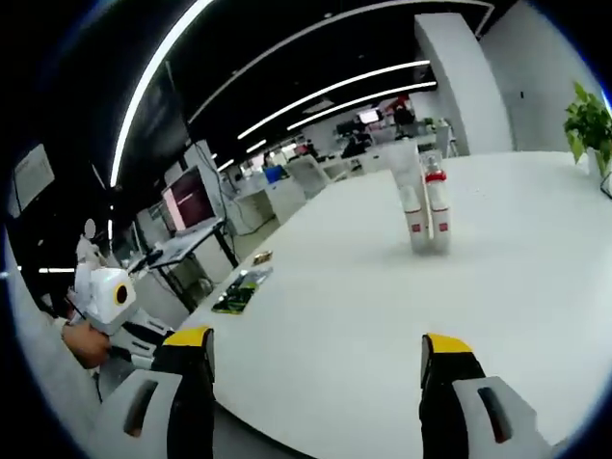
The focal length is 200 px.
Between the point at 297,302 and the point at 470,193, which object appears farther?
the point at 470,193

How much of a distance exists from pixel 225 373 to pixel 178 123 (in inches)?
26.49

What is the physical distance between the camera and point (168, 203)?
2.608 feet

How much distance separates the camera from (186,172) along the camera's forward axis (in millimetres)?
680

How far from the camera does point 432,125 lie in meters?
3.87

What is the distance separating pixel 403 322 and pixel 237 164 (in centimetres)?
587.6

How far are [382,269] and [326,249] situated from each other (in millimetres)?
174

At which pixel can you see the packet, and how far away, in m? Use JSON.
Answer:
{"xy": [238, 294], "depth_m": 0.428}

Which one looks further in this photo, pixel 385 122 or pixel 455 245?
pixel 385 122

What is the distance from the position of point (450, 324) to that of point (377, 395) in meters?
0.12

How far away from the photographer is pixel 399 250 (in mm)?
354

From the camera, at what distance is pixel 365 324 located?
23.8cm

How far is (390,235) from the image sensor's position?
41.6 cm

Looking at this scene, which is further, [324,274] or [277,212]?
[277,212]

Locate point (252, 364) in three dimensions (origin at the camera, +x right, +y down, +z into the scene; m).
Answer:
(-0.079, 0.190, 0.239)

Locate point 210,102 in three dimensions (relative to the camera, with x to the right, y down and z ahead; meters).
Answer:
(-1.715, -2.258, 2.815)

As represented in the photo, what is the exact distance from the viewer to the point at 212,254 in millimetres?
1868

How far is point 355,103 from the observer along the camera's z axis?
15.193ft
